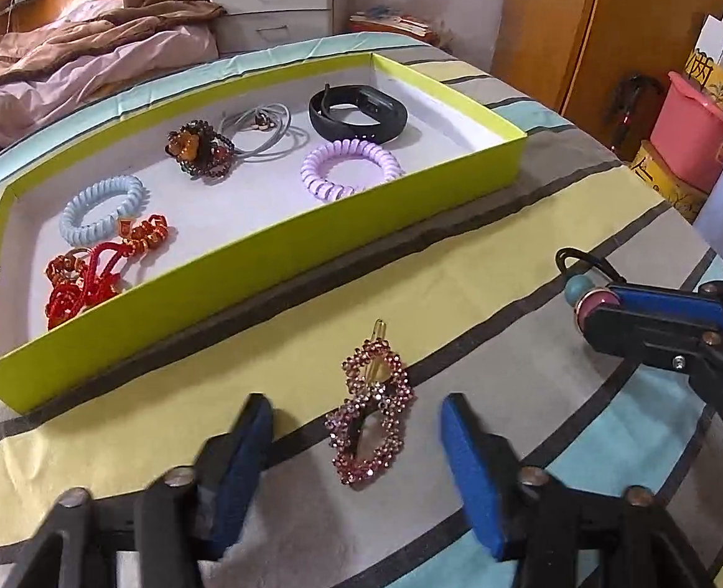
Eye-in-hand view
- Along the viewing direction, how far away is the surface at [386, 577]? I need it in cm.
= 9.0
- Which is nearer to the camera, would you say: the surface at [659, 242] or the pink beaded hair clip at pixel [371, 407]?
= pink beaded hair clip at pixel [371, 407]
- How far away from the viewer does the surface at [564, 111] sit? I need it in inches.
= 30.1
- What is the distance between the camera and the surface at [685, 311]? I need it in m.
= 0.099
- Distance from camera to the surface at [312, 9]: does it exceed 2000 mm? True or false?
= False
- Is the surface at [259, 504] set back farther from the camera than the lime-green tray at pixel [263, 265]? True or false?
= False
